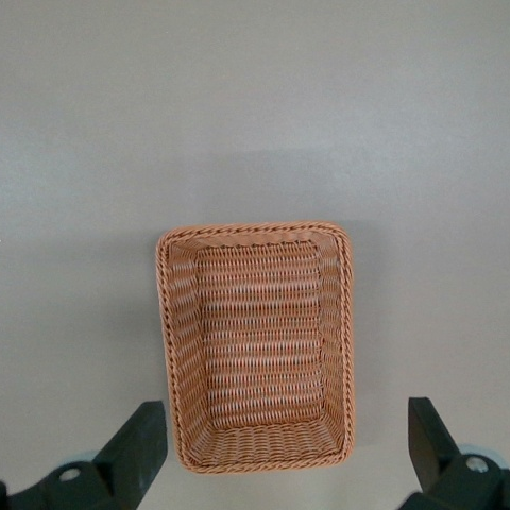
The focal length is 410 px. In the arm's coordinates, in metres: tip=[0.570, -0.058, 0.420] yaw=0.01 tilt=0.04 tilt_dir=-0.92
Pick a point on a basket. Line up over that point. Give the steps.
Basket: pixel (256, 296)
Where the gripper would land: (297, 256)
Offset right in the picture ≈ -0.058 m
Offset up in the picture ≈ -0.056 m
Picture right, in the arm's axes = (cos(yaw), sin(yaw)) = (cos(0.01), sin(0.01)) = (1.000, 0.010)
Picture up, in the arm's axes = (-sin(yaw), cos(yaw)) = (-0.010, 1.000)
Move = offset right · picture right + offset up · picture up = -0.058 · (1.000, 0.010) + (-0.056) · (-0.010, 1.000) = (-0.057, -0.057) m
New position = tip + move = (0.570, -0.058) + (-0.057, -0.057) = (0.513, -0.115) m
Length of the move = √((-0.057)² + (-0.057)²) = 0.081 m
Lined up to begin with (within 0.02 m)? 0.081 ≥ 0.02, so no
